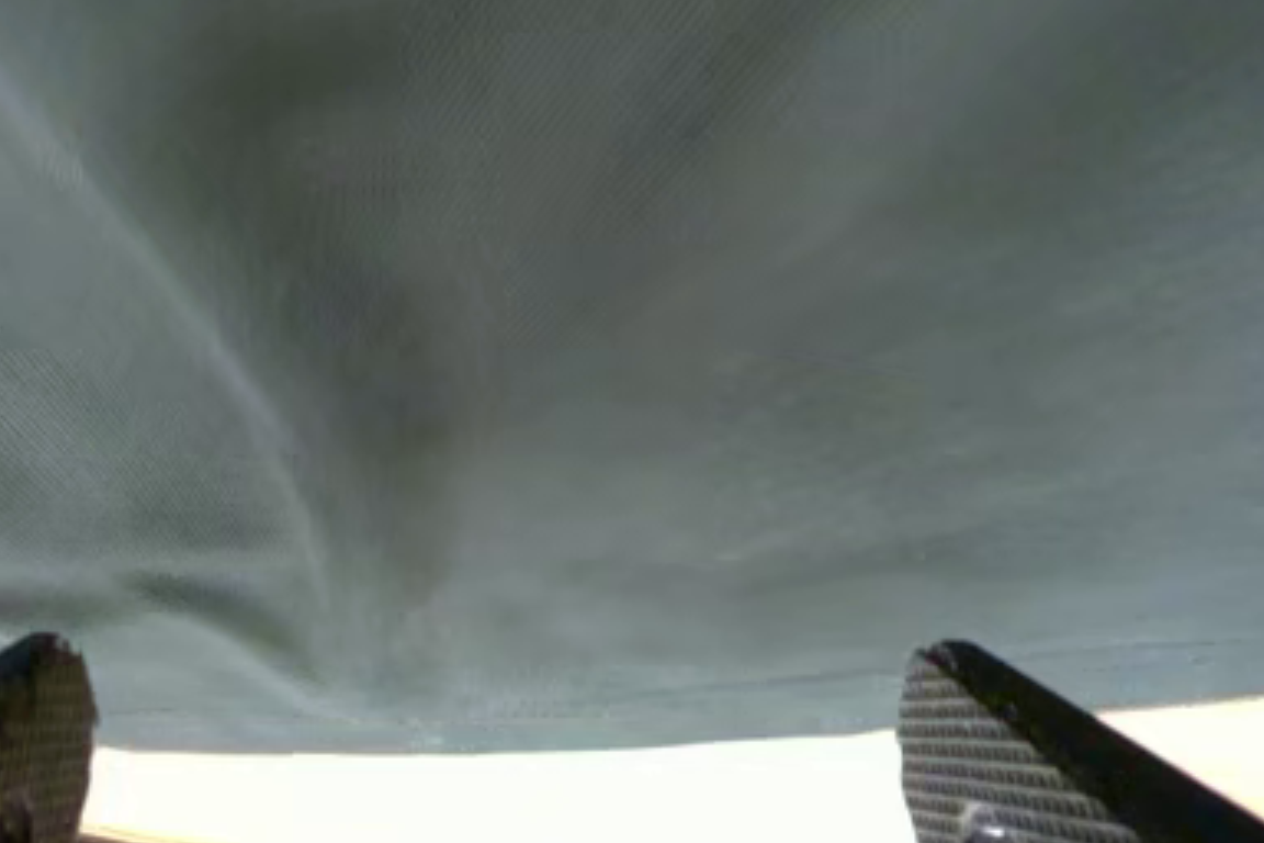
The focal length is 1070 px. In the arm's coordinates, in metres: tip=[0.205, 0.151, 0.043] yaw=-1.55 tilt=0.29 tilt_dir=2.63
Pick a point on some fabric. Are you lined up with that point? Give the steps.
Fabric: at (508, 228)
Spot straight below the gripper: (555, 336)
Error right in the image ≈ -0.007 m
Error up in the image ≈ 0.015 m
Image right, in the arm's axes = (cos(yaw), sin(yaw)) = (cos(-1.55), sin(-1.55)) = (0.021, -1.000)
Image up, in the arm's axes = (-sin(yaw), cos(yaw)) = (1.000, 0.021)
Move = error right × image right + error up × image up = -0.007 × (0.021, -1.000) + 0.015 × (1.000, 0.021) = (0.015, 0.007) m
New position = tip + move = (0.205, 0.151) + (0.015, 0.007) = (0.220, 0.158) m
Length of the move = √(0.015² + 0.007²) = 0.017 m
Lined up (within 0.02 m)? 0.017 < 0.02, so yes
